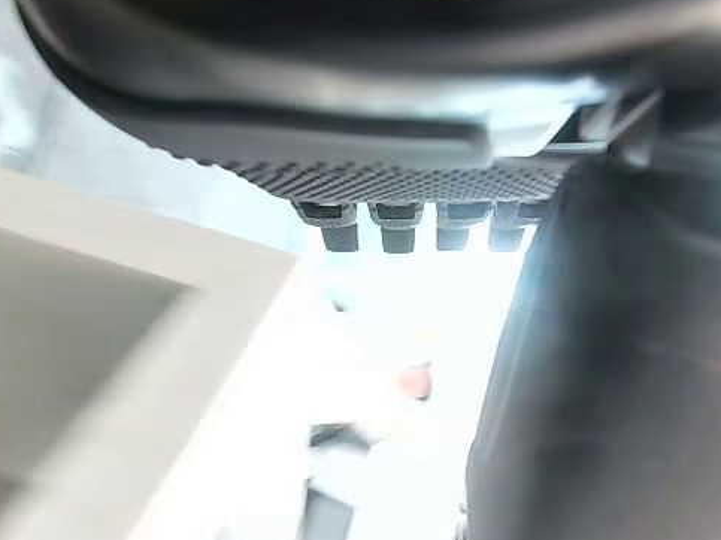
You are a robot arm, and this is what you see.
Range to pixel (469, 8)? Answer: It's 4.2 cm away.
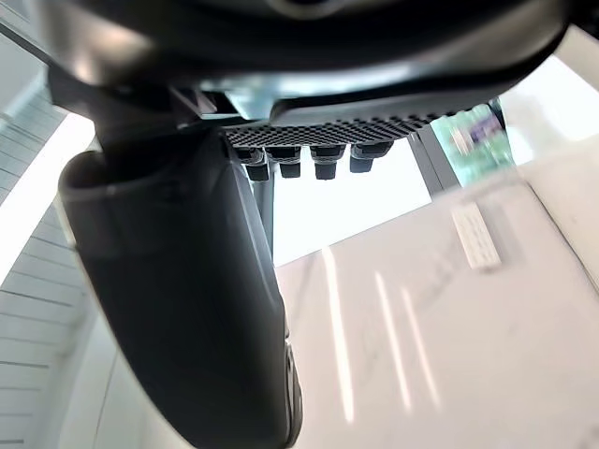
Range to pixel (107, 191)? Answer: It's 4.3 cm away.
